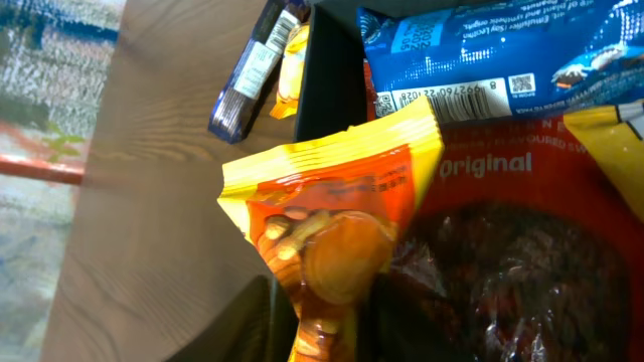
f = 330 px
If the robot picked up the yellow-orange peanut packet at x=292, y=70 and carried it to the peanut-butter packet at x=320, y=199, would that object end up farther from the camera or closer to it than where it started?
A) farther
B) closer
B
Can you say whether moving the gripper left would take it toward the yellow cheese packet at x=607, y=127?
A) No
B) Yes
A
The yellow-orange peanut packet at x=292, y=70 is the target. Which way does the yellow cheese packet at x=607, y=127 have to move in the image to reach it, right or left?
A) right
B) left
B
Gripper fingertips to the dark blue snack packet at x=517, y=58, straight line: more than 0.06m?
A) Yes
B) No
A
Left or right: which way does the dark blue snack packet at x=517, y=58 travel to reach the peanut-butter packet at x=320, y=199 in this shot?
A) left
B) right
A
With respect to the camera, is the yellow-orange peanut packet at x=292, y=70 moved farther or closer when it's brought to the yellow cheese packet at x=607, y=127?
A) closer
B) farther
A
